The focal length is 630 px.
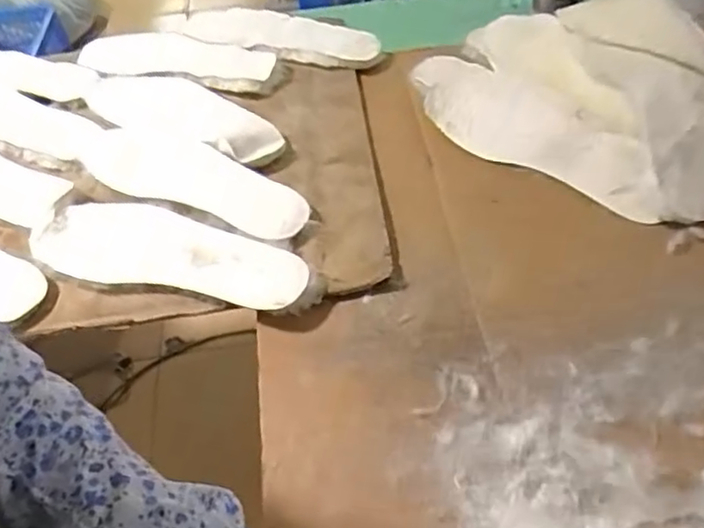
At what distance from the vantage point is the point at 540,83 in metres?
0.649

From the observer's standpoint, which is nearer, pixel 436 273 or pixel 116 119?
pixel 436 273

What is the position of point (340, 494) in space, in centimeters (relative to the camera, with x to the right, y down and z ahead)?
(-0.8, 16.3, 44.6)

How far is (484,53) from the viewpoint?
0.750 m

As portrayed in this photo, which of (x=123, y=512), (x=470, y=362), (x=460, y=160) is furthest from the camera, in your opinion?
(x=460, y=160)

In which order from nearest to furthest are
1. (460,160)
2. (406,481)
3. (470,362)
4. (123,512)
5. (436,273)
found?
1. (123,512)
2. (406,481)
3. (470,362)
4. (436,273)
5. (460,160)

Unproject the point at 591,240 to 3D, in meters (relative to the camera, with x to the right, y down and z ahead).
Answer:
(0.216, -0.021, 0.570)

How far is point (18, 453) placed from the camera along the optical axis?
296 mm

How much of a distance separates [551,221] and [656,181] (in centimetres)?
10.1

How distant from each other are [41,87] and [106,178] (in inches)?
7.67

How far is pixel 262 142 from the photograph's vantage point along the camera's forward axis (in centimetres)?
65.9

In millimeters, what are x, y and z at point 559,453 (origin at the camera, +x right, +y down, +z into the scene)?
(148, 135, 451)

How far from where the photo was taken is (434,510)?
0.437 meters

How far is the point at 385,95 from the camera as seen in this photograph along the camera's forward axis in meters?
0.751

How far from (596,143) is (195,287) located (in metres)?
0.401

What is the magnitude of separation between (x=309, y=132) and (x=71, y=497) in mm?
486

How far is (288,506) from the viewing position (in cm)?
44.6

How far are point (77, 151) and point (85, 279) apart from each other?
18.2cm

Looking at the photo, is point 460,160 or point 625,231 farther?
point 460,160

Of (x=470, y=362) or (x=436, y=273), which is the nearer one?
(x=470, y=362)

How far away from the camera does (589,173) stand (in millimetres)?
608

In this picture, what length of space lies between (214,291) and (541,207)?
0.314 meters

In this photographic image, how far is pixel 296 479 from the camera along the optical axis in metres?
0.455
